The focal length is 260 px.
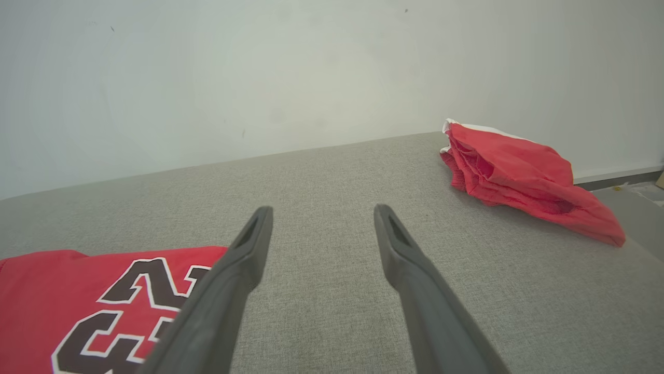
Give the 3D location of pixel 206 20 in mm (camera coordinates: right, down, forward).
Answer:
(-238, -350, 467)

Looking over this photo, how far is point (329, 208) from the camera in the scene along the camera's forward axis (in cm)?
29.6

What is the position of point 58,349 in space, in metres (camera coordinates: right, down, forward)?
(-0.176, 0.092, 0.152)

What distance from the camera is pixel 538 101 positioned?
0.61m

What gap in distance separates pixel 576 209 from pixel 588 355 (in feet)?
0.43

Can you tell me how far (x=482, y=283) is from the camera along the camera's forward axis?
0.679 feet

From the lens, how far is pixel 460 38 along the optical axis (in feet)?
1.71

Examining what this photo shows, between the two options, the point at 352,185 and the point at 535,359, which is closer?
the point at 535,359

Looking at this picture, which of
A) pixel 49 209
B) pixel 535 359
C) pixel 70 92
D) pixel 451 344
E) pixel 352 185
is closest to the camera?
pixel 451 344

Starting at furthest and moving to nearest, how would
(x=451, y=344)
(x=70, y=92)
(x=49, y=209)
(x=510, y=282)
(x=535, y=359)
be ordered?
(x=70, y=92) → (x=49, y=209) → (x=510, y=282) → (x=535, y=359) → (x=451, y=344)

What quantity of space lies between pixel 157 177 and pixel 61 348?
332 mm

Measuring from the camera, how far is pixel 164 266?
0.21 m

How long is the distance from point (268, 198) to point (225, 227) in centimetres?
6.5

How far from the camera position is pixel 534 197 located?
242mm

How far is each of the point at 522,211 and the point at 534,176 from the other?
47 mm

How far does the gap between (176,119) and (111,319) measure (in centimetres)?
51.1

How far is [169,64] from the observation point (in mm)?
500

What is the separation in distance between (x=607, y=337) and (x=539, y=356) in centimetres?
5.6

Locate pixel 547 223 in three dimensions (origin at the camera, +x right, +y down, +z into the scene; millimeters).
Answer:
(217, 18, 252)

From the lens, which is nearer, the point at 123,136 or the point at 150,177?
the point at 150,177

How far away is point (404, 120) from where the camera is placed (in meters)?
0.61

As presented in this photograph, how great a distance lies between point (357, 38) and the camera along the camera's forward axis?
508 millimetres

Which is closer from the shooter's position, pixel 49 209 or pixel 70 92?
pixel 49 209
